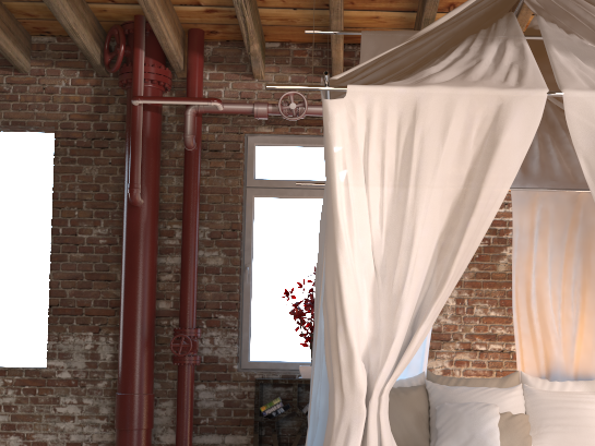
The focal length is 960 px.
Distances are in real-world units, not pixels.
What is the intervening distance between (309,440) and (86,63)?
147 inches

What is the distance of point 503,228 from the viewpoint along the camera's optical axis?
7.20 m

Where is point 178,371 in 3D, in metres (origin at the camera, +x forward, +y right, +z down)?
(6.95, -0.85, 1.07)

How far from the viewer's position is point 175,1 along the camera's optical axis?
6.79m

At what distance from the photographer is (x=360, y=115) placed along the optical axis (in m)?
3.77

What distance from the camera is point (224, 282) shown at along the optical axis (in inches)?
285

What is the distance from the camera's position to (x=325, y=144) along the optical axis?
148 inches

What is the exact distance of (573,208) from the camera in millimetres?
5908

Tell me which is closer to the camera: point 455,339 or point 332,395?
point 332,395

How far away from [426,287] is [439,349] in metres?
3.46

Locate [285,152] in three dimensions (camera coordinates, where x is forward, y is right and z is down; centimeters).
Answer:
(745, -9, -53)

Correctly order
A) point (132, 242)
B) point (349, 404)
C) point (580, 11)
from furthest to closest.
point (132, 242) → point (580, 11) → point (349, 404)

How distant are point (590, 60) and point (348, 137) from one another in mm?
1144

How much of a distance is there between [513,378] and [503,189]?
2349 mm

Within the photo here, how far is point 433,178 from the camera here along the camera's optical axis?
12.2 feet

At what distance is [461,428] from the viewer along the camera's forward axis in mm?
5302

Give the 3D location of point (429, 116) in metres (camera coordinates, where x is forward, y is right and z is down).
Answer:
(3.73, 0.51, -0.41)

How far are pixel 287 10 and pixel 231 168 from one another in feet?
4.09

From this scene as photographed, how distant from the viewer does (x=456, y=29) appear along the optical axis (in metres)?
4.14

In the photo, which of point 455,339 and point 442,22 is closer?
point 442,22

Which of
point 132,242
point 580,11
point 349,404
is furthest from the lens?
point 132,242

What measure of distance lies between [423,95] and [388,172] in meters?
0.32

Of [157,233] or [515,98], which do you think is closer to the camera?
[515,98]
